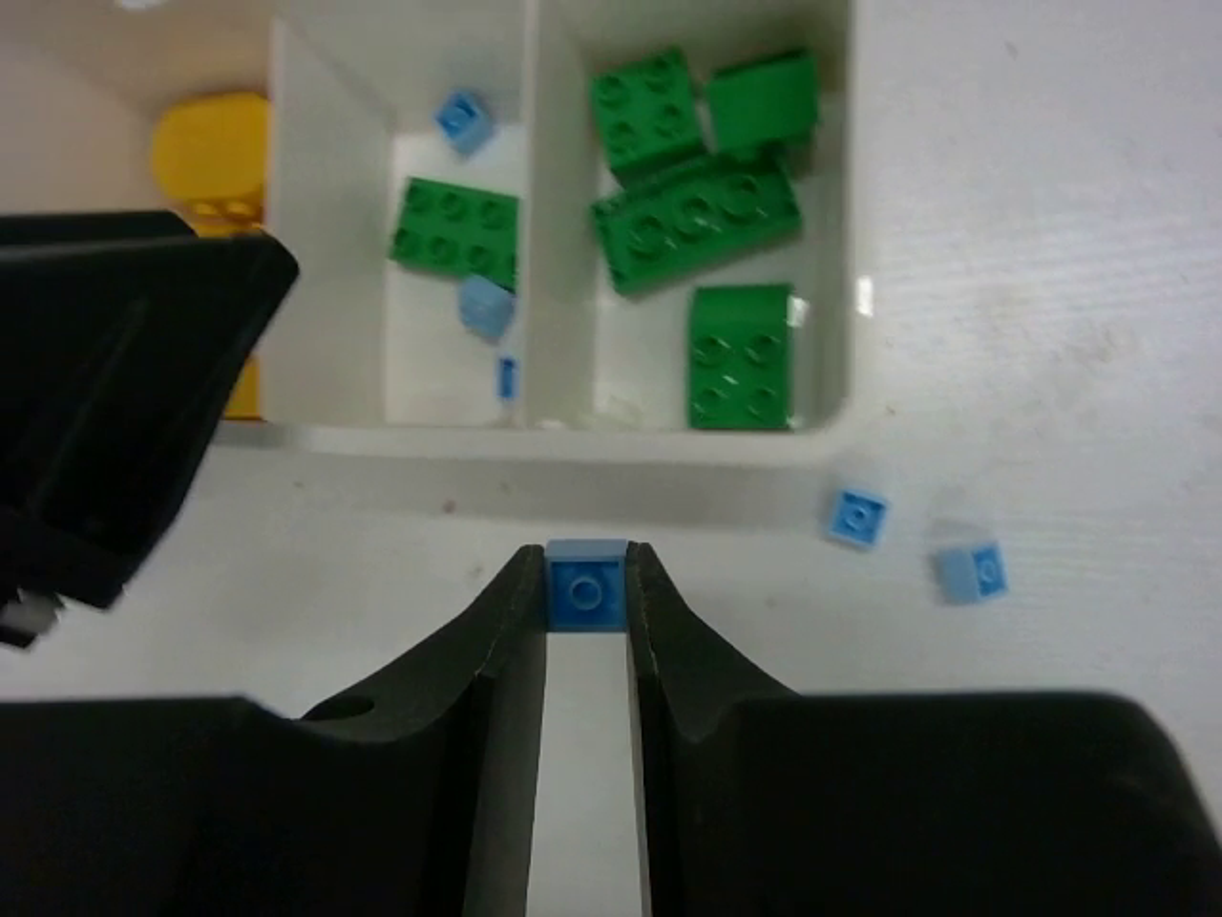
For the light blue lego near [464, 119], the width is 0.7 inches.
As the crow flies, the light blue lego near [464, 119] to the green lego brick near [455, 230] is 1.6 inches.
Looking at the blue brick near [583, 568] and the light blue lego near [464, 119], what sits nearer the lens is the blue brick.
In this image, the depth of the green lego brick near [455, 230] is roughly 10.5 inches.
